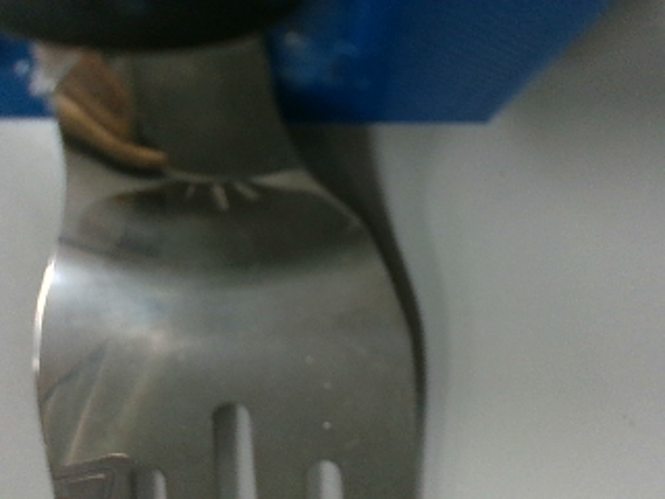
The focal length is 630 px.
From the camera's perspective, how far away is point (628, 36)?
0.213 ft

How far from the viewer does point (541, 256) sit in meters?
0.071

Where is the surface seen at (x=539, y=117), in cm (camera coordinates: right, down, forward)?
(2.1, -1.4, 6.7)

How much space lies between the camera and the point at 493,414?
0.077m

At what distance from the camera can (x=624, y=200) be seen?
0.069 m

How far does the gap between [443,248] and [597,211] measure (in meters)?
0.017

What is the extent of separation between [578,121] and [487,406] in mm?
34

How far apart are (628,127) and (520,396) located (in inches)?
1.28

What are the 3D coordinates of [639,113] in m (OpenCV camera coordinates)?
(0.031, -0.014, 0.067)

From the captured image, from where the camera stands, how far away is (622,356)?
7.5cm

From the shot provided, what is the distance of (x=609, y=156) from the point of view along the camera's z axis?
2.68 inches

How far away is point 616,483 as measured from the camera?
8.0cm

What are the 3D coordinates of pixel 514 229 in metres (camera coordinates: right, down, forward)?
(0.019, -0.002, 0.070)

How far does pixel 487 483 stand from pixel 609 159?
0.136 feet

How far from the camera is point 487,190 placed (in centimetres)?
6.9

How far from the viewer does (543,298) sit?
7.2 centimetres
